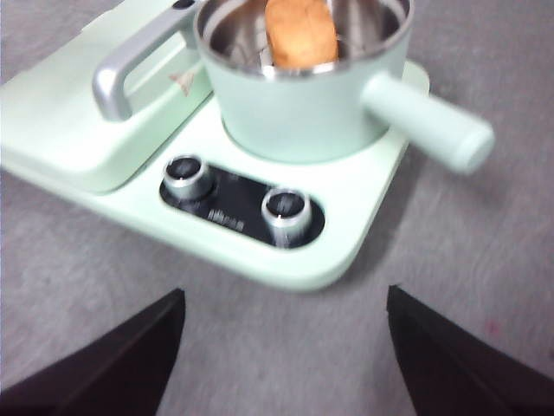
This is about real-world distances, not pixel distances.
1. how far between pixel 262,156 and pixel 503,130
approx. 0.242 meters
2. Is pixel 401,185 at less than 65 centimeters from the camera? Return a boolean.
true
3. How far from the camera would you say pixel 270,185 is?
approx. 0.296 meters
